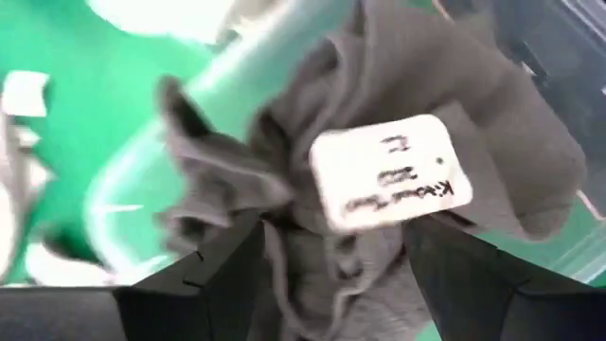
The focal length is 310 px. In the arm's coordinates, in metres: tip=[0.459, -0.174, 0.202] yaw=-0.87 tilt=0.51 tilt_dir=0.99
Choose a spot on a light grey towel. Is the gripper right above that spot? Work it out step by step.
Light grey towel: pixel (504, 127)
Spot straight below the gripper: (334, 227)
Error right in the picture ≈ 0.082 m
Error up in the picture ≈ 0.048 m
Picture right, in the arm's axes = (cos(yaw), sin(yaw)) = (cos(-0.87), sin(-0.87)) = (0.645, -0.764)
Picture up, in the arm's axes = (-sin(yaw), cos(yaw)) = (0.764, 0.645)
Move = error right × picture right + error up × picture up = 0.082 × (0.645, -0.764) + 0.048 × (0.764, 0.645) = (0.090, -0.032) m
Target = tip + move = (0.459, -0.174) + (0.090, -0.032) = (0.549, -0.206) m
Distance to move = √(0.090² + (-0.032)²) = 0.096 m
Lined up (within 0.02 m)? 0.096 ≥ 0.02, so no
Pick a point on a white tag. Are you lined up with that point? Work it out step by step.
White tag: pixel (22, 98)
Spot straight below the gripper: (334, 227)
Error right in the picture ≈ -0.345 m
Error up in the picture ≈ 0.130 m
Picture right, in the arm's axes = (cos(yaw), sin(yaw)) = (cos(-0.87), sin(-0.87)) = (0.645, -0.764)
Picture up, in the arm's axes = (-sin(yaw), cos(yaw)) = (0.764, 0.645)
Move = error right × picture right + error up × picture up = -0.345 × (0.645, -0.764) + 0.130 × (0.764, 0.645) = (-0.123, 0.347) m
Target = tip + move = (0.459, -0.174) + (-0.123, 0.347) = (0.336, 0.173) m
Distance to move = √((-0.123)² + 0.347²) = 0.368 m
Lined up (within 0.02 m)? 0.368 ≥ 0.02, so no
